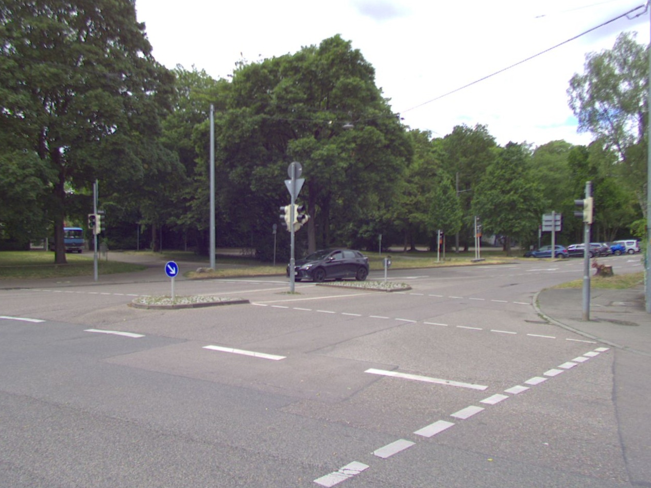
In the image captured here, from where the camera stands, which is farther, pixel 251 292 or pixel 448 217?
pixel 448 217

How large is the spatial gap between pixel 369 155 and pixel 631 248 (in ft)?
158

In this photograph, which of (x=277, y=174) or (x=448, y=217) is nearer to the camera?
(x=277, y=174)

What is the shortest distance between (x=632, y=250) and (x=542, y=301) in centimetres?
5583

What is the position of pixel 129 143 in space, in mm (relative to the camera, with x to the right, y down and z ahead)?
(-10325, -5163, 25926)

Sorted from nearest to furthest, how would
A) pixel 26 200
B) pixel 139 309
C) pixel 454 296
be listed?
pixel 139 309 → pixel 454 296 → pixel 26 200

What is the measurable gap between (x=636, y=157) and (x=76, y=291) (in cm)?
3075

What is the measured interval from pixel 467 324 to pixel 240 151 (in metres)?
21.5

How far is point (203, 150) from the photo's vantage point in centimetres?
3423

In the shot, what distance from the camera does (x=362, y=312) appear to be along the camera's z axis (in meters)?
13.0

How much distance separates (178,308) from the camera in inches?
492

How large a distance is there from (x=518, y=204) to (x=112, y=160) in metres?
40.8

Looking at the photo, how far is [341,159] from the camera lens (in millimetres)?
27827

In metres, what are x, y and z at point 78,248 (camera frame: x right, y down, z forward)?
(-24.30, 0.46, 48.02)

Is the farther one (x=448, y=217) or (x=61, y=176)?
(x=448, y=217)

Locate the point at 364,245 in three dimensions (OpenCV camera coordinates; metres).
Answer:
(4.38, 0.23, 60.46)

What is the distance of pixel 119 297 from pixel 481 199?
46.0m

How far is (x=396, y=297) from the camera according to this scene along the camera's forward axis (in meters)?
17.8

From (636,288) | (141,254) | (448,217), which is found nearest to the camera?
(636,288)

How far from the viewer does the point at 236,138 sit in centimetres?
2894

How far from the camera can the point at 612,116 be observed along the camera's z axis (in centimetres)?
3198

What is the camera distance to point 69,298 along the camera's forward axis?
1544 cm

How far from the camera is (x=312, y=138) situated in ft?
90.4
